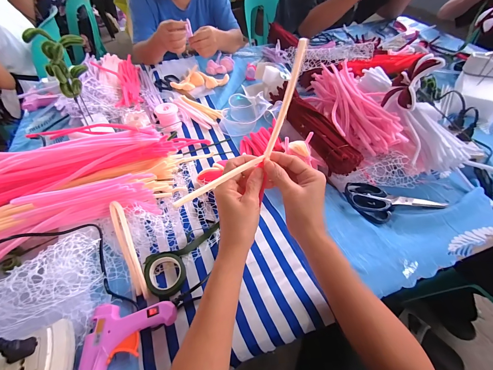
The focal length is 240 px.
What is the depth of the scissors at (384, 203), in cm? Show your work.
Opposite edges: (347, 183), (444, 208)
True span parallel to the image plane ≈ 18.4 cm
Span in pixels = √((444 - 347)² + (208 - 183)²) = 100 px
Distance from the camera = focal length × true span / span in pixels = 240 × 18.4 / 100 = 44.2 cm
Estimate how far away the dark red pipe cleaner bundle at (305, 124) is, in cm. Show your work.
Opposite edges: (276, 88), (354, 170)
True span parallel to the image plane ≈ 25.1 cm
Span in pixels = √((354 - 276)² + (170 - 88)²) = 113 px
Distance from the camera = focal length × true span / span in pixels = 240 × 25.1 / 113 = 53.3 cm
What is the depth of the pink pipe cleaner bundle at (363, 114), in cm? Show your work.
Opposite edges: (322, 65), (401, 143)
True span parallel to the image plane ≈ 25.6 cm
Span in pixels = √((401 - 322)² + (143 - 65)²) = 111 px
Distance from the camera = focal length × true span / span in pixels = 240 × 25.6 / 111 = 55.4 cm
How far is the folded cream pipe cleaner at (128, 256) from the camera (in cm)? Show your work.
Opposite edges: (114, 201), (143, 296)
True span parallel to the image plane ≈ 14.7 cm
Span in pixels = √((143 - 114)² + (296 - 201)²) = 99 px
Distance from the camera = focal length × true span / span in pixels = 240 × 14.7 / 99 = 35.6 cm
